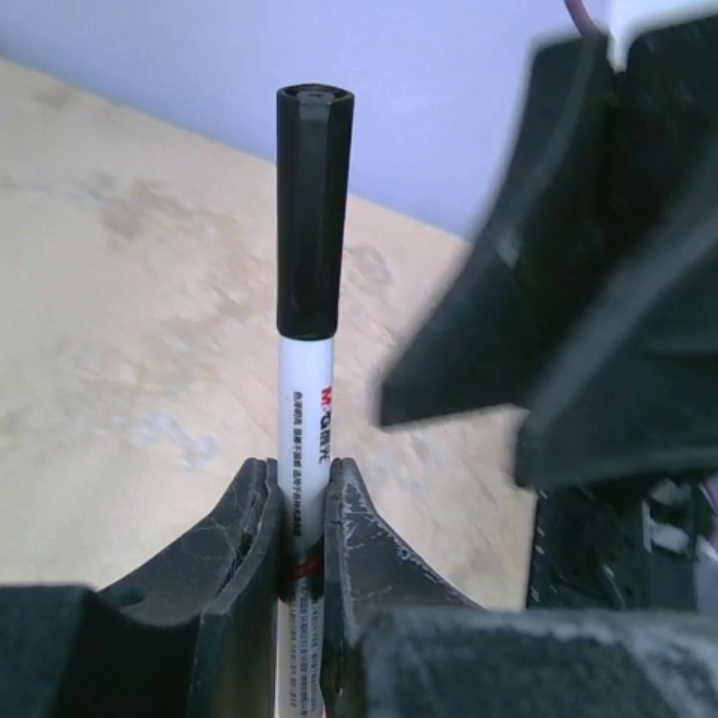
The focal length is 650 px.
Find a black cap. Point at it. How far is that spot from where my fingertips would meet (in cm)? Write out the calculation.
Where the fingertips would meet: at (309, 470), depth ≈ 14.8 cm
Black cap: at (316, 105), depth ≈ 9.7 cm
Forward = object depth - fingertip depth = 9.7 - 14.8 = -5.1 cm
Right of the fingertips ≈ 0.4 cm
Down from the fingertips ≈ -6.3 cm
Straight-line distance = sqrt(forward^2 + right^2 + down^2) = sqrt((-5.1)^2 + 0.4^2 + (-6.3)^2) = 8.1 cm
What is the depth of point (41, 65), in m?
0.713
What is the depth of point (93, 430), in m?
0.438
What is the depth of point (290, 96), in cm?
9.8
